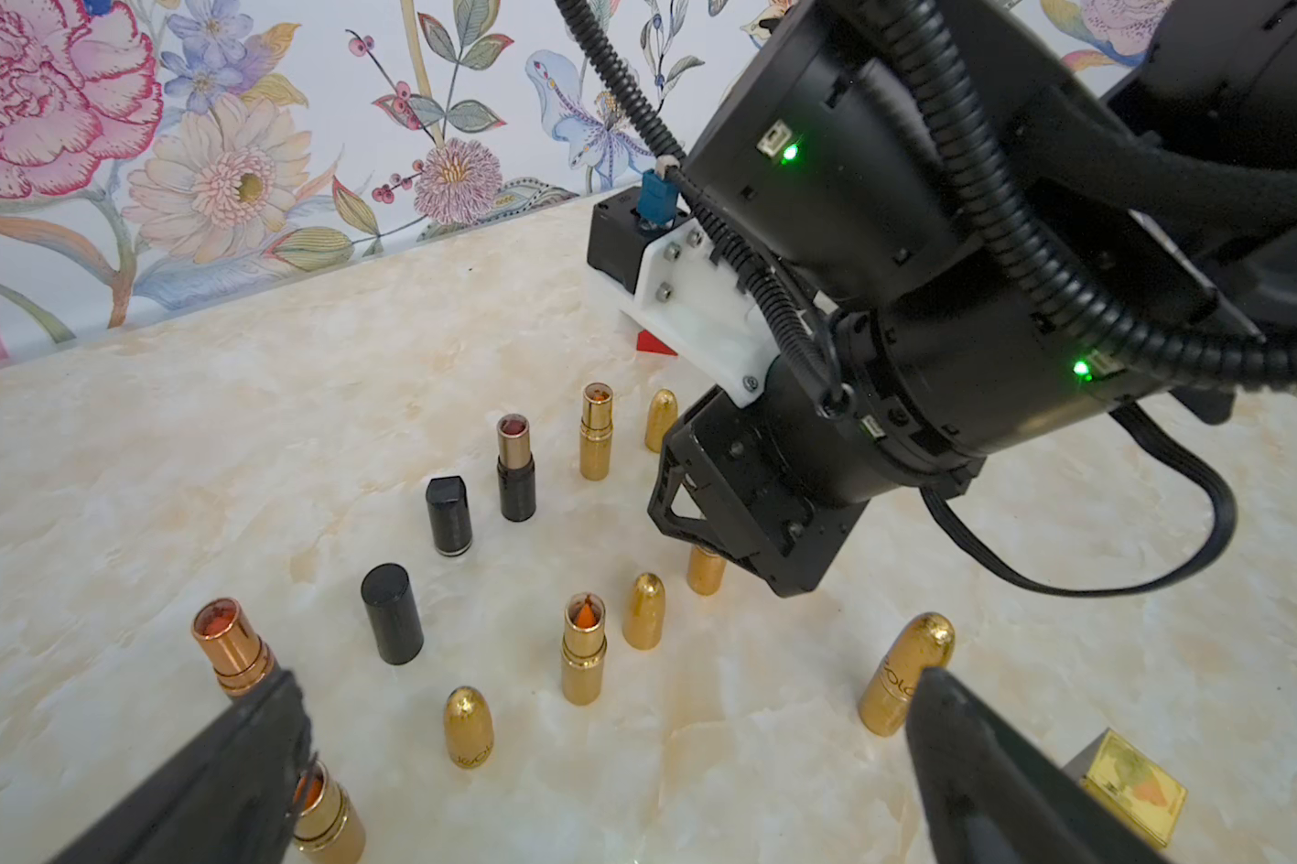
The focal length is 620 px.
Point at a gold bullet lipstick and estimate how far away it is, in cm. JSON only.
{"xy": [596, 396], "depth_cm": 35.0}
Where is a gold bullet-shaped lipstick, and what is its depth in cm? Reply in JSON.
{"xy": [584, 613], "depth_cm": 25.3}
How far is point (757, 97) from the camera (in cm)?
11.9
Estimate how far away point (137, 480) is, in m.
0.358
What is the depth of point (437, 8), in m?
0.512
